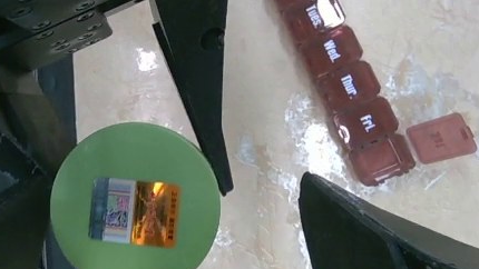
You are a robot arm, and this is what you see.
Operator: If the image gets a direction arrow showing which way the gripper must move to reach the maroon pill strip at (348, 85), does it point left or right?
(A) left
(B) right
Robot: B
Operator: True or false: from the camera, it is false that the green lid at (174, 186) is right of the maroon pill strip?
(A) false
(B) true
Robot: B
